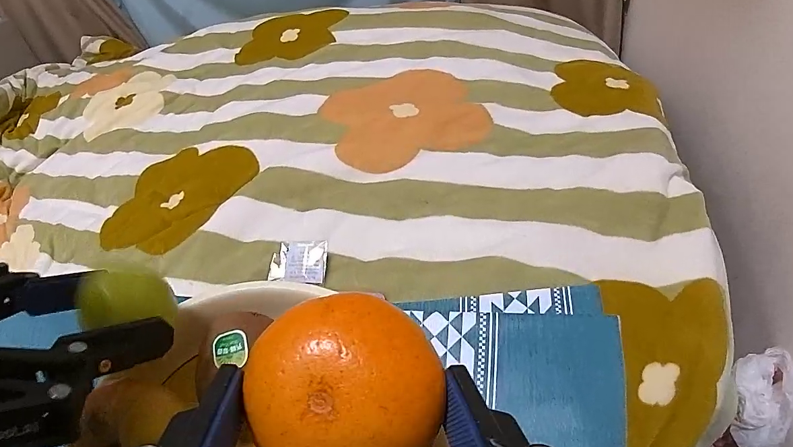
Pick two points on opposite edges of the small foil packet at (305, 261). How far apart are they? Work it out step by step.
True span ~ 6.9 cm
Opposite edges: (273, 258), (326, 263)
Span in pixels = sqrt((326 - 273)**2 + (263 - 258)**2) = 53 px
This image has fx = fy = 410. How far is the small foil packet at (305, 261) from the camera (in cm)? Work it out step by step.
Distance = focal length * true span / span in pixels = 410 * 6.9 / 53 = 53.4 cm
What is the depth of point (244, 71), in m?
0.861
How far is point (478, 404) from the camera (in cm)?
9.0
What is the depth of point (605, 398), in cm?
17.5
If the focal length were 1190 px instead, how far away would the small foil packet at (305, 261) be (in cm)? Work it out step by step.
Distance = focal length * true span / span in pixels = 1190 * 6.9 / 53 = 154.9 cm
